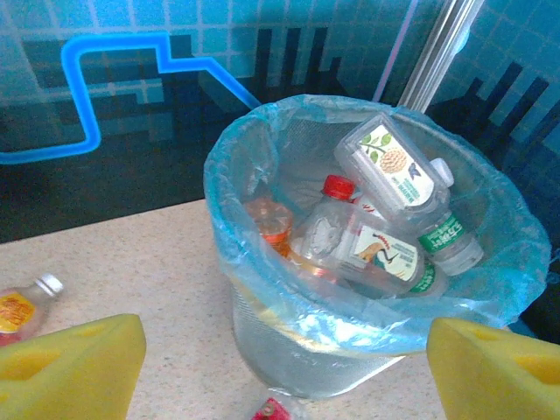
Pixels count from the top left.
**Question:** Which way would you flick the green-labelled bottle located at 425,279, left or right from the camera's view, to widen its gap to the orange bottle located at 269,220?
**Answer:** Right

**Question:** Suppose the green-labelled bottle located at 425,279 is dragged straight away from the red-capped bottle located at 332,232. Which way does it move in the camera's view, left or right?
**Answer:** Right

